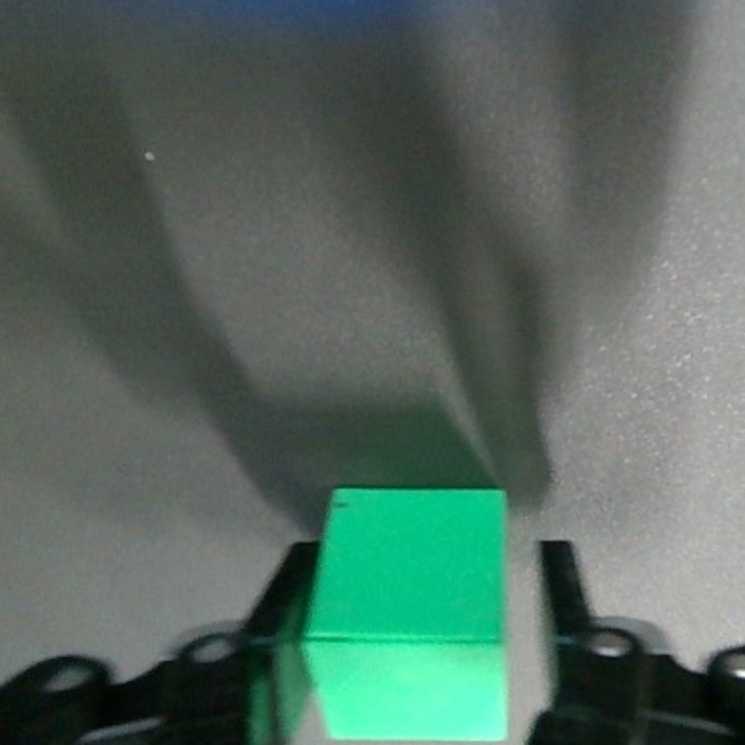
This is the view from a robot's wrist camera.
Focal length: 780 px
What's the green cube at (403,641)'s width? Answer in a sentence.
That'd be about 3.3 cm.
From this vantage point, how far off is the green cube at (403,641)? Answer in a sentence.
It's about 12.5 cm away.
